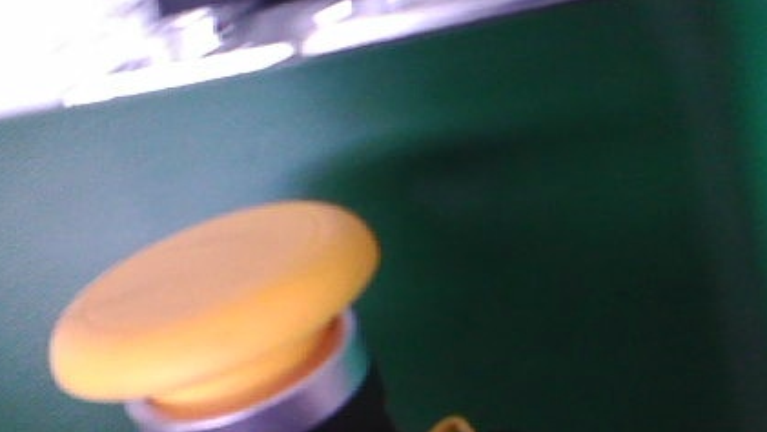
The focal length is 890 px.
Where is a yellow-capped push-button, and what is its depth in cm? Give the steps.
Location: (221, 314)
Endpoints: (62, 389), (376, 243)
Size in pixels = sqrt((376 - 62)^2 + (389 - 243)^2) = 346 px
Actual size ≈ 4.1 cm
Depth = focal length * actual size / size in pixels = 890 * 4.1 / 346 = 10.5 cm
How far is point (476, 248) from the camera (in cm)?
18.0
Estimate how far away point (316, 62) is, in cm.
18.2
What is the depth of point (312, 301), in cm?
10.0
